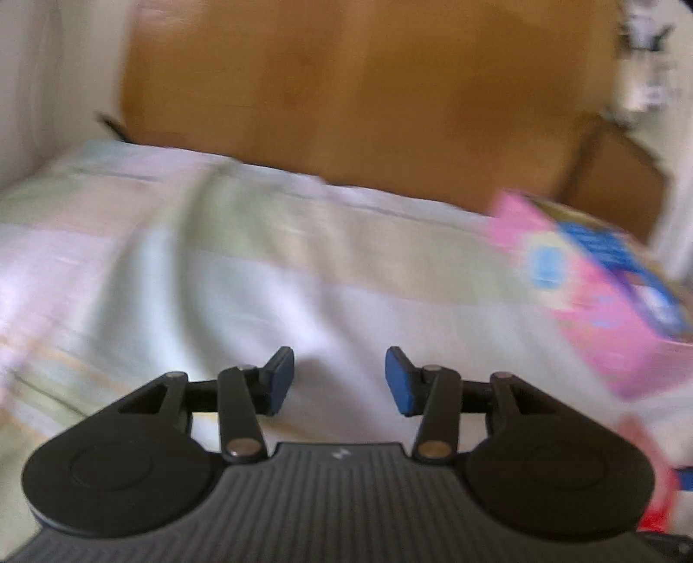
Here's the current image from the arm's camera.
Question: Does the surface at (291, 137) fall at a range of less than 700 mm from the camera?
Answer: Yes

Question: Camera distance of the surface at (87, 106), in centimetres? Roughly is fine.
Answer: Approx. 36 cm

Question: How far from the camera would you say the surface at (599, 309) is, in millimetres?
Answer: Approx. 204 mm

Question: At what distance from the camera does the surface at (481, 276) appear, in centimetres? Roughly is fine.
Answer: Approx. 32 cm

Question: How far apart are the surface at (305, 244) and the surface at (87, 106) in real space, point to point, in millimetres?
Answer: Approx. 466 mm

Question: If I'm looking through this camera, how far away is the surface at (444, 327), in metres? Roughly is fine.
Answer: Approx. 0.24 m

